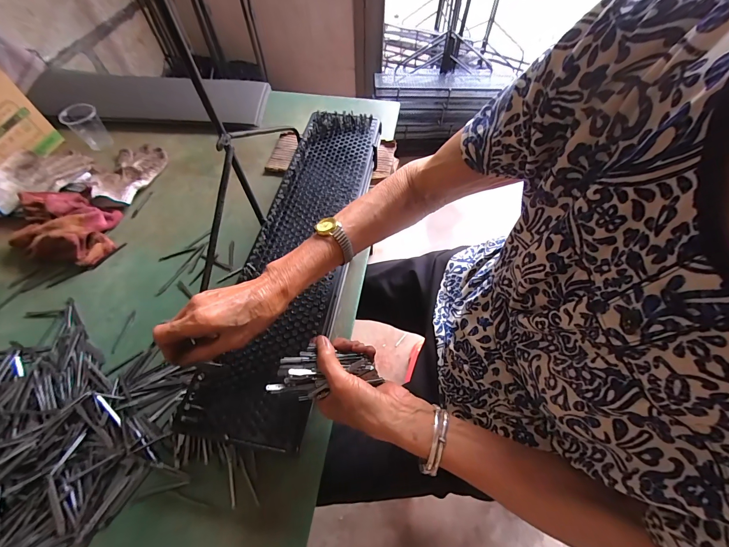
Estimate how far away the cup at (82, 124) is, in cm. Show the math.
Opposite edges: (66, 107), (112, 145)
Actual size ≈ 13.0 cm
Size in pixels = √((112 - 66)² + (145 - 107)²) = 60 px
Focal length ≈ 310 px
Distance from the camera = focal length × actual size / size in pixels = 310 × 13.0 / 60 = 67.2 cm
